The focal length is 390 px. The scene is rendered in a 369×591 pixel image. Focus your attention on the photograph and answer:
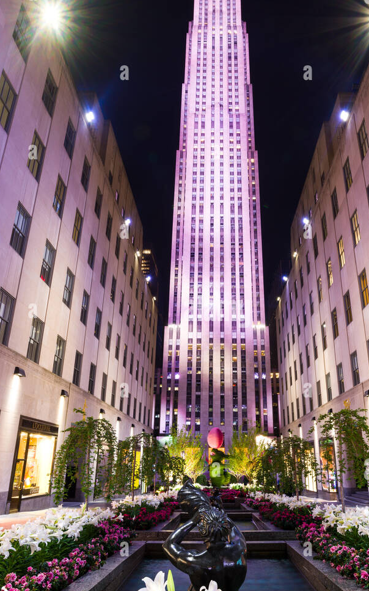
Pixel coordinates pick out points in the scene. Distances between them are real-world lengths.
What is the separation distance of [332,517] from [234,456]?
33502 millimetres

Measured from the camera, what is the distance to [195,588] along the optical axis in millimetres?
3697

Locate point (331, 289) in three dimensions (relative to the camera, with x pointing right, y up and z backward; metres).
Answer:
(11.93, 0.44, -31.07)

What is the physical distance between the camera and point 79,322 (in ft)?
88.8

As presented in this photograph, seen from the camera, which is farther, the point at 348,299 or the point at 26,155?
the point at 348,299

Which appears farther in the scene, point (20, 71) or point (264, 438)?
point (264, 438)

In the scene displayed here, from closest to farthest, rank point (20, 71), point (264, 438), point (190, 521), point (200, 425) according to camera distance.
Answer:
point (190, 521) < point (20, 71) < point (264, 438) < point (200, 425)

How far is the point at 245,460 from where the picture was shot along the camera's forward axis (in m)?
36.3

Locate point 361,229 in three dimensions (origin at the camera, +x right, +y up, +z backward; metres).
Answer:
(11.61, 4.20, -25.30)

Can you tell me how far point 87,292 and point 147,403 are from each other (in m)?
28.0

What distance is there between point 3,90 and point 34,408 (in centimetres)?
1431

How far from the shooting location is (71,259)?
2598 centimetres

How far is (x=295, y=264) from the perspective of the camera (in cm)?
4474

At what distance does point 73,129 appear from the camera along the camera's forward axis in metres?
26.9

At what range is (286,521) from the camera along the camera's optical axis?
1136cm

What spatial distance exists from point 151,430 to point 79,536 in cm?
5069

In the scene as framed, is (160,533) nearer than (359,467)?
Yes

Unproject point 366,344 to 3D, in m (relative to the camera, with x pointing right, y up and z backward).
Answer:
(11.46, -3.09, -23.60)

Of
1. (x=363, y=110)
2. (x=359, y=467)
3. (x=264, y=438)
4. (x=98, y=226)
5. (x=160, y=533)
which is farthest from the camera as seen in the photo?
(x=264, y=438)

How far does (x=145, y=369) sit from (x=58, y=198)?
3034 centimetres

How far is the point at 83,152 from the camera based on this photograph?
28.6 metres

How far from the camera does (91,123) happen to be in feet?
101

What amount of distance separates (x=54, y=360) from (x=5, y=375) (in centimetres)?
569
